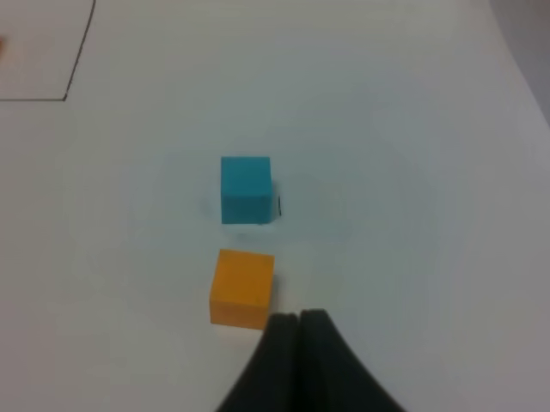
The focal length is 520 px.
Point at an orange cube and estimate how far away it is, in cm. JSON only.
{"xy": [242, 288], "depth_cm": 35.5}
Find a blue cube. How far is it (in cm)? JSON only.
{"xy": [246, 188], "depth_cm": 40.8}
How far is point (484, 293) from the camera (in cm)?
40.7
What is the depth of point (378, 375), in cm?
36.4
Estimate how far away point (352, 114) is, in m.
0.523
